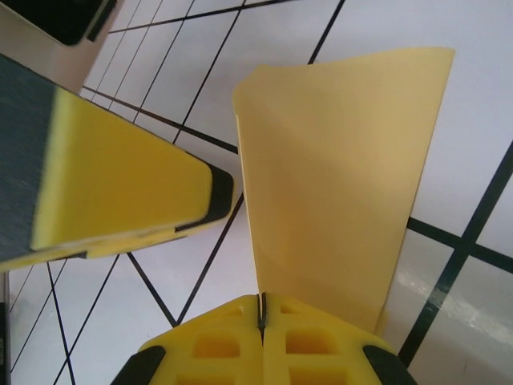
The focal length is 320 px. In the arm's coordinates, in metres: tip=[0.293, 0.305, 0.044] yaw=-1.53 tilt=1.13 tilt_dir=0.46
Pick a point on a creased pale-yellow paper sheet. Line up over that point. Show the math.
Creased pale-yellow paper sheet: pixel (335, 134)
Going straight down, the gripper lands at: (322, 322)
Gap right in the image ≈ 0.019 m
Gap up in the image ≈ 0.072 m
Image right, in the arm's axes = (cos(yaw), sin(yaw)) = (cos(-1.53), sin(-1.53)) = (0.041, -0.999)
Image up, in the arm's axes = (-sin(yaw), cos(yaw)) = (0.999, 0.041)
Move = gap right × image right + gap up × image up = 0.019 × (0.041, -0.999) + 0.072 × (0.999, 0.041) = (0.073, -0.016) m
Target = tip + move = (0.293, 0.305) + (0.073, -0.016) = (0.366, 0.289) m
Distance to move = √(0.073² + (-0.016)²) = 0.075 m
Lined up already (within 0.02 m)? 0.075 ≥ 0.02, so no
